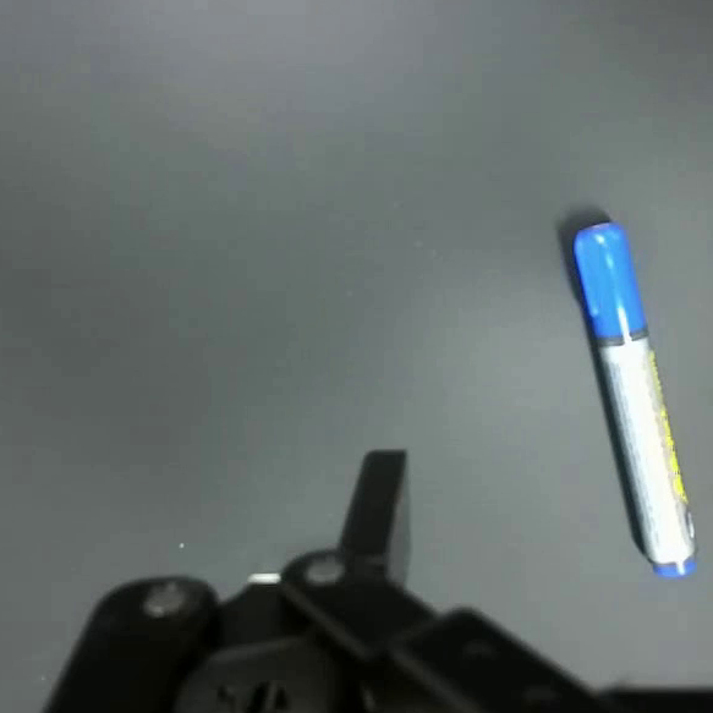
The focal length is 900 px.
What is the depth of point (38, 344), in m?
0.296
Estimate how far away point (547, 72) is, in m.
0.297
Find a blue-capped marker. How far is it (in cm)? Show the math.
Location: (614, 311)
Endpoints: (595, 225), (676, 576)
Apparent size = √((676 - 595)² + (576 - 225)²) = 360 px
Actual size ≈ 13.2 cm
Depth = focal length × actual size / apparent size = 900 × 13.2 / 360 = 33.0 cm
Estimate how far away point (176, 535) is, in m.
0.316
